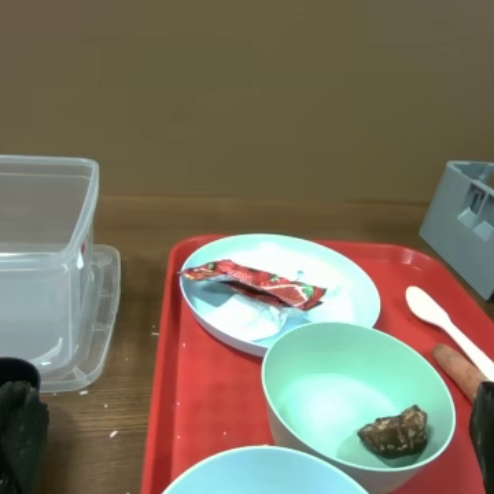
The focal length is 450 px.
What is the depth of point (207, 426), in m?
0.294
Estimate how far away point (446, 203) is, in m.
0.546
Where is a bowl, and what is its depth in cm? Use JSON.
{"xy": [345, 376], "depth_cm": 33.1}
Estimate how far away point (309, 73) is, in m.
0.568
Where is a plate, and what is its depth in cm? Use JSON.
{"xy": [299, 260], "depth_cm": 46.3}
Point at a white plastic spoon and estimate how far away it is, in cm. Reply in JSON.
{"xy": [424, 306], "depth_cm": 42.4}
